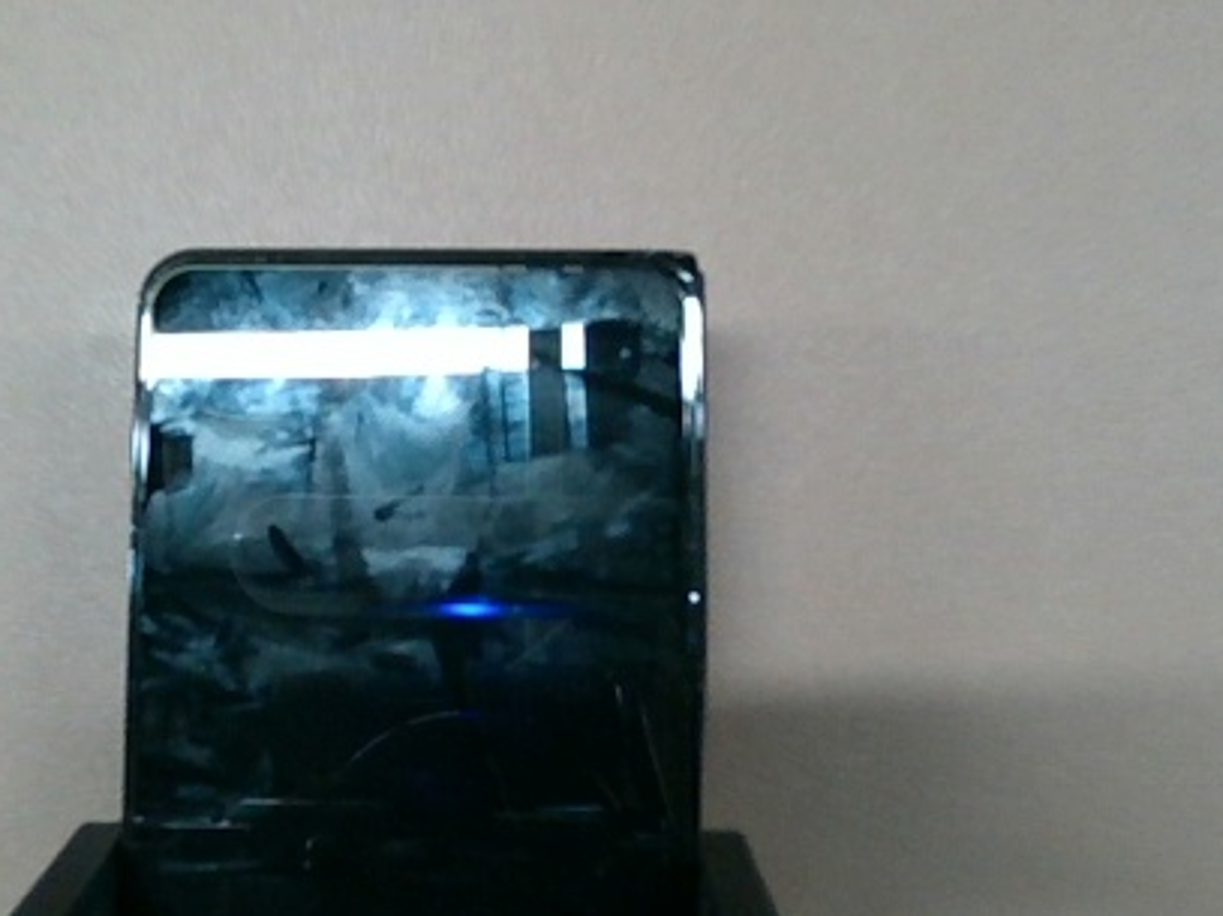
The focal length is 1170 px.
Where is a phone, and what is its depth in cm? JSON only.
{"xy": [419, 539], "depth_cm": 14.0}
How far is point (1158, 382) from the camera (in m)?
0.179
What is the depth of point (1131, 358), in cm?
17.9
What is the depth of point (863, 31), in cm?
18.4
